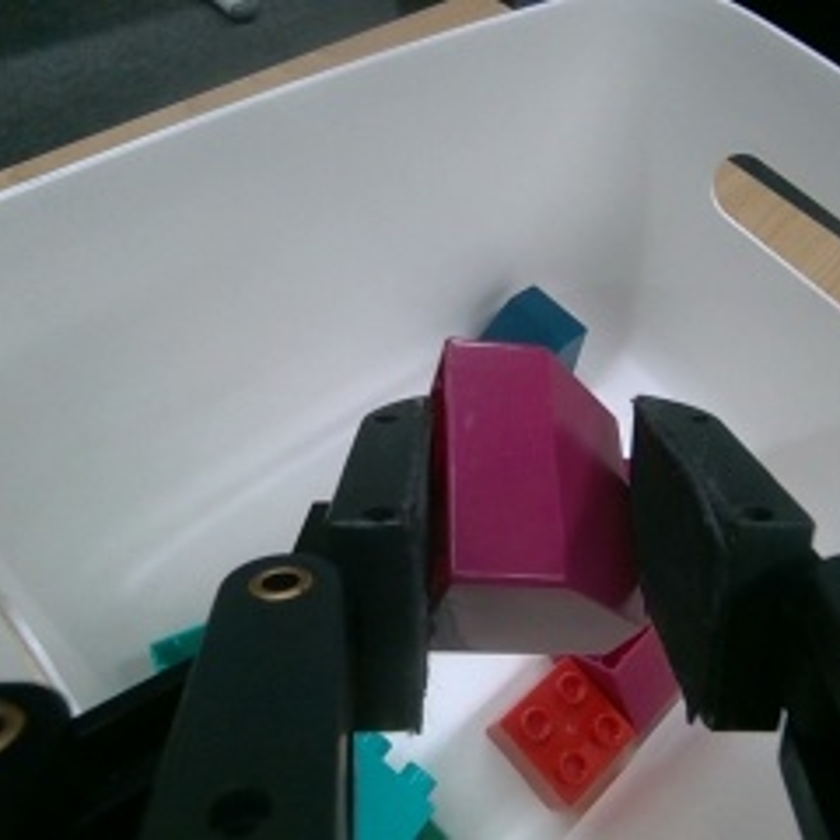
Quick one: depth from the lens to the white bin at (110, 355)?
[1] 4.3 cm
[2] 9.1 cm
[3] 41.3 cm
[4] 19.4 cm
4
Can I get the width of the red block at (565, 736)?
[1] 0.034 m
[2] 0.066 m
1
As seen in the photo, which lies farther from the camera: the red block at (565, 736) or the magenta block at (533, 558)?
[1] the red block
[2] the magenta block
1
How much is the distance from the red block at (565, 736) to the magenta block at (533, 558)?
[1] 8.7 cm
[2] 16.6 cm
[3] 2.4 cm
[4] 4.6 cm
2
